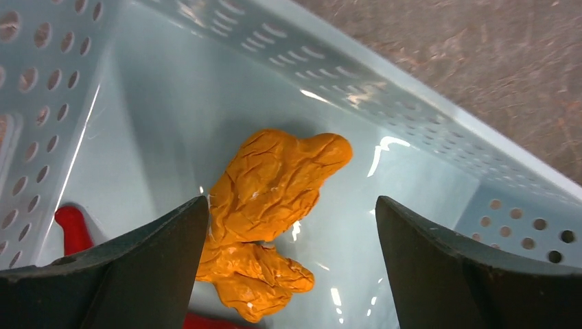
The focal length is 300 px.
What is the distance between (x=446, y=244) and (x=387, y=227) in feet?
0.142

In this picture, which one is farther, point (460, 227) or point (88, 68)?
point (460, 227)

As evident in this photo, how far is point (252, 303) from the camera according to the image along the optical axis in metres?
0.177

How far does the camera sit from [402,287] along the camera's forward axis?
0.368 ft

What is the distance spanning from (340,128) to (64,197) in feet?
0.518

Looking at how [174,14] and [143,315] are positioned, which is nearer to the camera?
[143,315]

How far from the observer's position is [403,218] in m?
0.110

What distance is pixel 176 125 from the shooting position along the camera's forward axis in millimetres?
159

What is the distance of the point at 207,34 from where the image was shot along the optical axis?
0.149 m

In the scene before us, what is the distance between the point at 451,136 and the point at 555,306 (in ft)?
0.318

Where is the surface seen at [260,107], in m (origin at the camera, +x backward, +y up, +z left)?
(-0.169, 0.033, 0.020)

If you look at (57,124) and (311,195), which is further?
(311,195)

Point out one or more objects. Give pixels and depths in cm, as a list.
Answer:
- red chilli (73, 226): 15.2 cm

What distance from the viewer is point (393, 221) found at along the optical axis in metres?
0.120

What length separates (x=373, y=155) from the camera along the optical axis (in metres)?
0.201

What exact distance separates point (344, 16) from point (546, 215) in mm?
180

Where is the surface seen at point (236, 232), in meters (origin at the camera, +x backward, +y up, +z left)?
(-0.158, -0.036, 0.032)

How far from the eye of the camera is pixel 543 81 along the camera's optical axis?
231 mm
